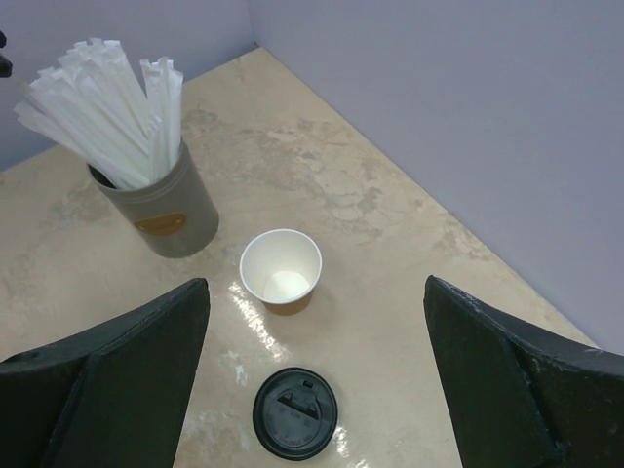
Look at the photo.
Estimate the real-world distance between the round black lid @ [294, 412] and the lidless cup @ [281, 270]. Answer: Close to 6.7 inches.
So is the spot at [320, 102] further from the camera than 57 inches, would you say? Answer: no
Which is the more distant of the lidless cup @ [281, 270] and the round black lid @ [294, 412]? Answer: The lidless cup is the more distant one.
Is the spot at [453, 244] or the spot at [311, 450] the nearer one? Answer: the spot at [311, 450]
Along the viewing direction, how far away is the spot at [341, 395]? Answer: 17.1 inches from the camera.
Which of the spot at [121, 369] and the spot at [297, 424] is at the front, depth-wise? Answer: The spot at [121, 369] is nearer the lens.
